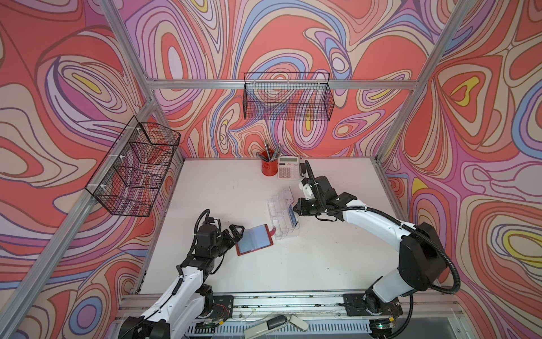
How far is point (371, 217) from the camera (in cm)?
54.1
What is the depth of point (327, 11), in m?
0.768
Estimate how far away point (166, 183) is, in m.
1.110
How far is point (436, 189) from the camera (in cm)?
84.1
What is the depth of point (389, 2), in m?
0.743
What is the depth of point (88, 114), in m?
0.638
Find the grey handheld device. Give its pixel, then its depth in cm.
(276, 323), 66.9 cm
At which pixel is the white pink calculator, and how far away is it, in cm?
(288, 166), 117.7 cm
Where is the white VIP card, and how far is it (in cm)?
(282, 191), 97.7 cm
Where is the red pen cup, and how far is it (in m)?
(269, 168), 1.115 m
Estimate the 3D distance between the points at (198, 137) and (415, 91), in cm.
110.3
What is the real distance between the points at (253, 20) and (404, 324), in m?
1.208
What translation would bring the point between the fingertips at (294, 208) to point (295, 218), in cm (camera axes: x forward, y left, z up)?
-1.6, -0.2, -3.7
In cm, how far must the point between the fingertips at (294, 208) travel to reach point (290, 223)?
7.5
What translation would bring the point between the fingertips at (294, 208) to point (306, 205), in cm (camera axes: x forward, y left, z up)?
-10.3, -3.5, 2.8
